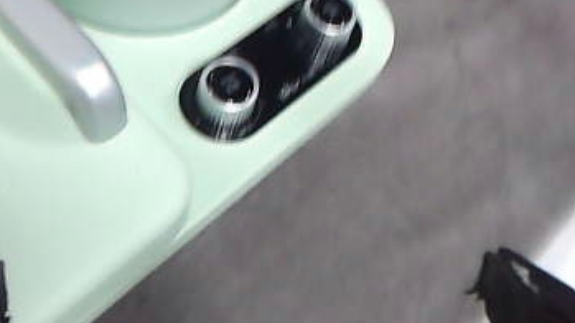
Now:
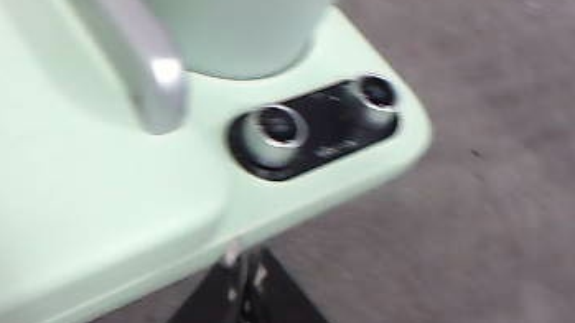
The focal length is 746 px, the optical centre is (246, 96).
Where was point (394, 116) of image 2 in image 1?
[355, 27]
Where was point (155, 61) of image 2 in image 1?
[81, 73]
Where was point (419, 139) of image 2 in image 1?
[383, 48]
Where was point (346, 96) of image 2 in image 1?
[301, 20]
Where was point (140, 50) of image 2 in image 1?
[63, 64]
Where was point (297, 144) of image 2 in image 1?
[253, 98]
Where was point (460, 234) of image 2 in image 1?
[441, 121]
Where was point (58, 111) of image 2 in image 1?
out of view
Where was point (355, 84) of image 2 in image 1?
[308, 7]
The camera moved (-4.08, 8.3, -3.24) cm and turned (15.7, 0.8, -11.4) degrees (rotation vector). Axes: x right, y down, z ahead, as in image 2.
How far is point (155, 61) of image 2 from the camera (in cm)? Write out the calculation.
Match in image 1: (81, 73)
Lens distortion: small
With the camera's turn undone = (81, 73) rotated by (-15.7, -0.8, 11.4) degrees = (53, 245)
Shift in y = 245 - 61 = 184 px
Pixels from centre = 245 - 96 = 149 px
Depth = (focal length * move down - pixels from centre * move ahead) / shift = (746 * 8.3 - 149 * (-3.24)) / 184 = (6191.8 - (-482.76)) / 184 = 6674.56 / 184 = 36.3 cm
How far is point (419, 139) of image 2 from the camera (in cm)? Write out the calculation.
Match in image 1: (383, 48)
Lens distortion: small
With the camera's turn undone = (383, 48) rotated by (-15.7, -0.8, 11.4) degrees = (362, 281)
Shift in y = 281 - 139 = 142 px
Pixels from centre = 281 - 96 = 185 px
Depth = (focal length * move down - pixels from centre * move ahead) / shift = (746 * 8.3 - 185 * (-3.24)) / 142 = (6191.8 - (-599.4)) / 142 = 6791.2 / 142 = 47.8 cm
